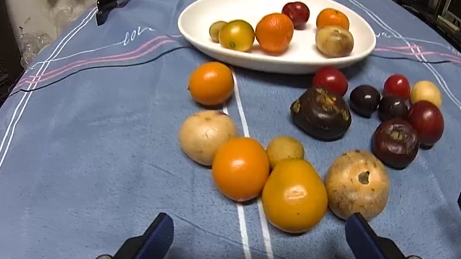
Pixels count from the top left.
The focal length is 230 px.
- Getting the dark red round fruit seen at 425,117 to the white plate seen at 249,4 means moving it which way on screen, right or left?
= left
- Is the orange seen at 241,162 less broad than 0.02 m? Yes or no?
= no
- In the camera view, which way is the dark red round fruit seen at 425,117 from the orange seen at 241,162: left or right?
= right
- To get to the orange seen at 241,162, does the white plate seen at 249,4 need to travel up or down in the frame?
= down
